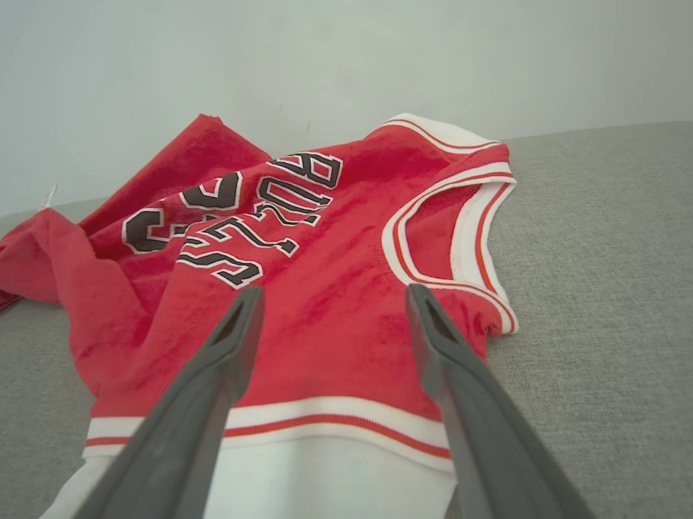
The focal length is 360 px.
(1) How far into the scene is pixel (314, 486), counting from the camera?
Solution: roughly 129 millimeters
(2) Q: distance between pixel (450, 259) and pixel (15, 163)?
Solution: roughly 844 millimeters
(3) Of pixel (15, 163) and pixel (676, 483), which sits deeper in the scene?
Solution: pixel (15, 163)
